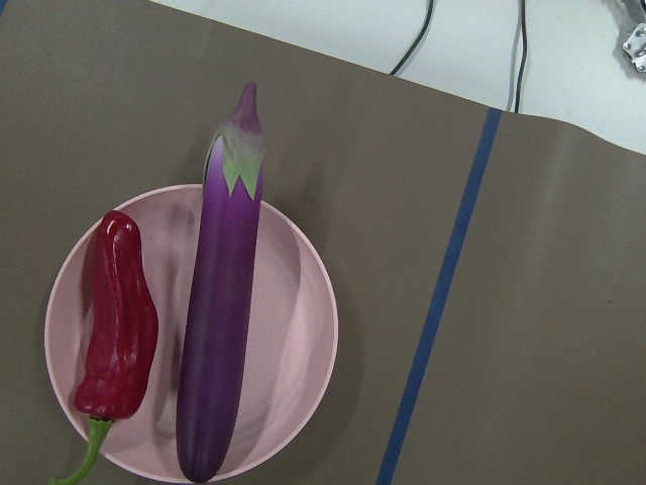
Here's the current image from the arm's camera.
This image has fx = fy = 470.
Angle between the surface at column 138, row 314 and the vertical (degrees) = 41 deg
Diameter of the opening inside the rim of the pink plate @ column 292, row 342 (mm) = 190 mm
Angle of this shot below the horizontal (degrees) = 84 deg
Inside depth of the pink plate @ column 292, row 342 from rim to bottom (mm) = 26 mm
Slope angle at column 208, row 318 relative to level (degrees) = 9 deg
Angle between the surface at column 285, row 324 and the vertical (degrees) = 85 deg
